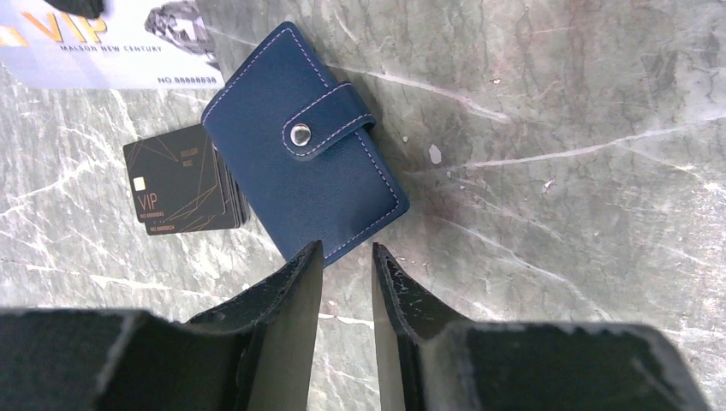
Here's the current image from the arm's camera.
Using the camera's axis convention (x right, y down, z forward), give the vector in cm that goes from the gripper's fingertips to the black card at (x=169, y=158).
(-11.4, -4.8, 8.1)
